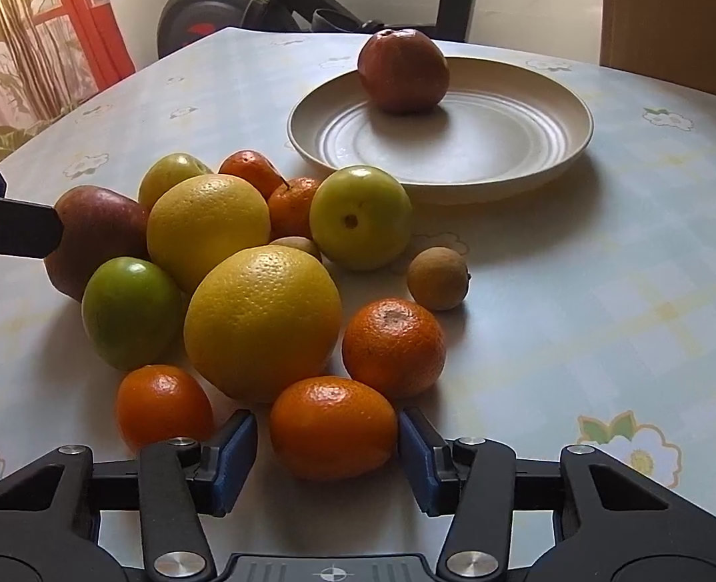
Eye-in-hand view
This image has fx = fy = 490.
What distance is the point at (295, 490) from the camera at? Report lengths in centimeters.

16.4 cm

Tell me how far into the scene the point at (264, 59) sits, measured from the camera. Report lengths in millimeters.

505 mm

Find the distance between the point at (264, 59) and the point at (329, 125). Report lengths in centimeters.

23.4 cm

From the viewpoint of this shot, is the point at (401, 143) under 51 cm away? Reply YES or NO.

YES

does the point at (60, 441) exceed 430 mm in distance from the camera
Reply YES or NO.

NO

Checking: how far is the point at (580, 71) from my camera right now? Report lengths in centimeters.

40.2 cm

